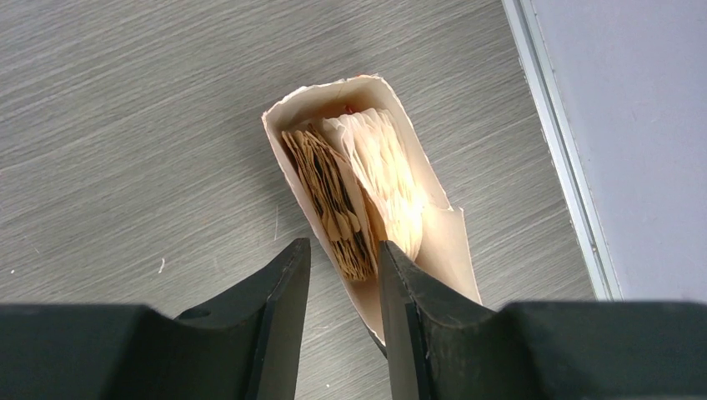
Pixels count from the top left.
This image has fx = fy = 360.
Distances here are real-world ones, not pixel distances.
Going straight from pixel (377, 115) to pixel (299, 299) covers 9.4 cm.
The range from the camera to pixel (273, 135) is 15.5 cm.
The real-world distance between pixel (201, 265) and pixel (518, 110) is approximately 28.7 cm.
